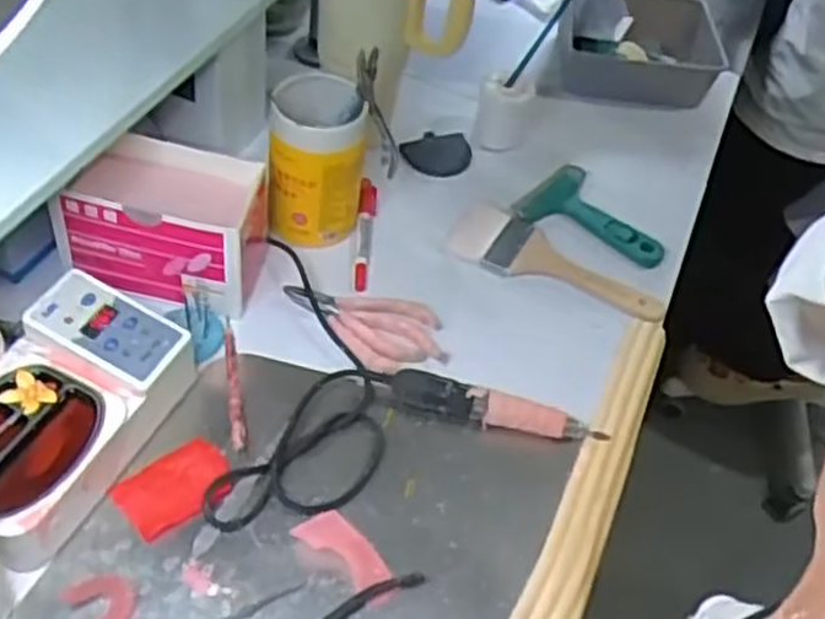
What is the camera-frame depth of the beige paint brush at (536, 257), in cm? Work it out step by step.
Edge pixels: (456, 224), (665, 312)
Real span across the line of sight ≈ 21.0 cm
Span in the image = sqrt((665 - 456)^2 + (312 - 224)^2) = 227 px
Focal length ≈ 880 px
Distance = focal length * real span / span in the image = 880 * 21.0 / 227 = 81.4 cm
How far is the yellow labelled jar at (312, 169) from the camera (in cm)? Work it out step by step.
Edge pixels: (317, 70), (317, 248)
Real span across the line of sight ≈ 15.8 cm
Span in the image = 248 - 70 = 178 px
Distance = focal length * real span / span in the image = 880 * 15.8 / 178 = 78.1 cm
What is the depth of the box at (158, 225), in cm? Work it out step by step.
Edge pixels: (49, 202), (265, 255)
Real span across the line of sight ≈ 18.3 cm
Span in the image = sqrt((265 - 49)^2 + (255 - 202)^2) = 222 px
Distance = focal length * real span / span in the image = 880 * 18.3 / 222 = 72.5 cm
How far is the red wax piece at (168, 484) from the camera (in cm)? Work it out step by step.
Edge pixels: (125, 517), (225, 455)
Real span across the line of sight ≈ 8.3 cm
Span in the image = sqrt((225 - 125)^2 + (517 - 455)^2) = 118 px
Distance = focal length * real span / span in the image = 880 * 8.3 / 118 = 61.9 cm
